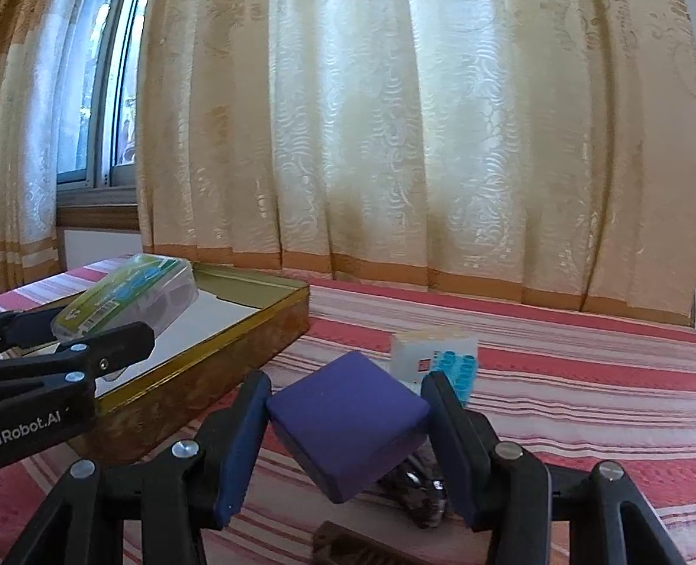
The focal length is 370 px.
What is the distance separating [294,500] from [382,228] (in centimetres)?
44.0

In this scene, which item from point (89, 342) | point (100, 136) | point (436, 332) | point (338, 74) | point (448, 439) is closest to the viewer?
point (448, 439)

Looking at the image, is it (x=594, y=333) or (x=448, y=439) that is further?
(x=594, y=333)

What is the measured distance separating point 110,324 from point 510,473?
0.541 feet

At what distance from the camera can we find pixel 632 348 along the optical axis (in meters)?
0.367

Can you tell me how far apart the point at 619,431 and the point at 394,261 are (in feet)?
1.335

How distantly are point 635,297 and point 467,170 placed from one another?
359 mm

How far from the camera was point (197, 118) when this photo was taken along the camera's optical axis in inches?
22.21

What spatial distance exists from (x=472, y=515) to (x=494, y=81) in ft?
1.731

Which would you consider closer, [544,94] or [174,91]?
[544,94]

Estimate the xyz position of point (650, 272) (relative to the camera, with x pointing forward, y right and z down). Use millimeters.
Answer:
(446, 499, -18)

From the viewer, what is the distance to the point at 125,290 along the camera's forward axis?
16.1 cm

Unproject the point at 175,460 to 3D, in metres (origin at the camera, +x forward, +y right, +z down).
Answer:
(0.067, -0.038, 0.040)

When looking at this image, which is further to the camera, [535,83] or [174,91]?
[174,91]

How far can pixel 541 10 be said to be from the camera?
1.267ft

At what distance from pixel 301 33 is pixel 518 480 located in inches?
24.26

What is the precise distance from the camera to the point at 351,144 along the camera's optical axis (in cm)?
54.6

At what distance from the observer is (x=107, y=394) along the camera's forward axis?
0.160 meters

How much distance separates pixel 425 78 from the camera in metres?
0.478

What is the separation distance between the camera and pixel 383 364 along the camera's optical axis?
33.2 cm

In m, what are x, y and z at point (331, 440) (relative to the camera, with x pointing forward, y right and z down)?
(0.094, -0.005, 0.044)

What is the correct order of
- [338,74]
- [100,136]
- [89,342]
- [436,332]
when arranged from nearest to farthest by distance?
[89,342] → [436,332] → [338,74] → [100,136]

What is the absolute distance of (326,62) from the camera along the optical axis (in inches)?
21.10
